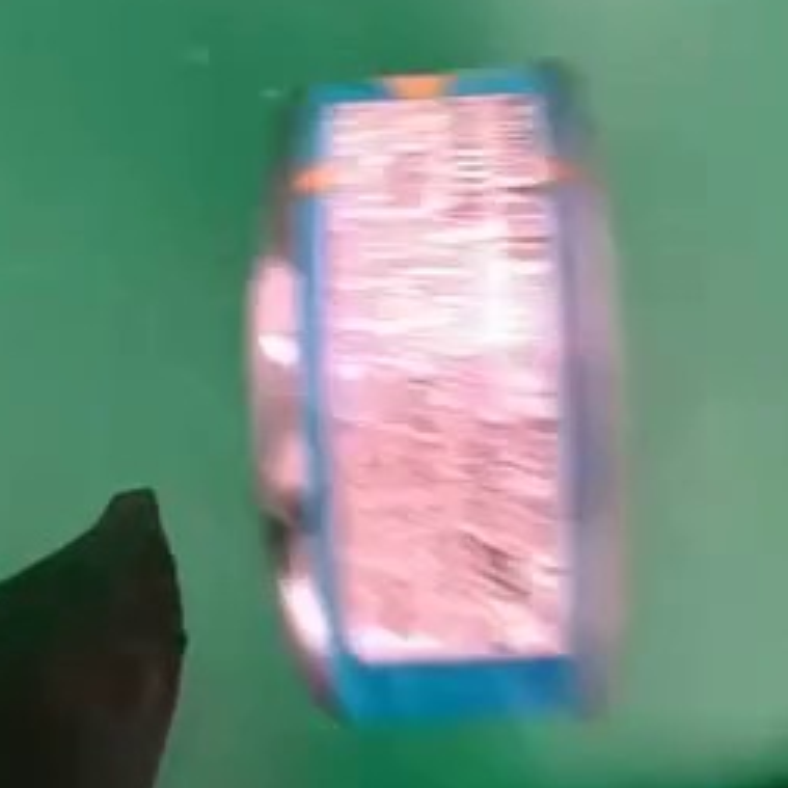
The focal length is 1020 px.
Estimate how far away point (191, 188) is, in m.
0.174
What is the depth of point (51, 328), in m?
0.182
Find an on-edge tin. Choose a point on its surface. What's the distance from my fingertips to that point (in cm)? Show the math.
Where the fingertips would meet: at (512, 548), depth ~ 10.9 cm
On-edge tin: at (440, 394), depth ~ 10.3 cm
Ahead = object depth - fingertip depth = 10.3 - 10.9 = -0.6 cm
Right of the fingertips ~ -0.8 cm
Down from the fingertips ~ -1.7 cm
Distance = sqrt(ahead**2 + right**2 + down**2) = sqrt((-0.6)**2 + (-0.8)**2 + (-1.7)**2) = 2.0 cm
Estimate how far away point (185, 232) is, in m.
0.176
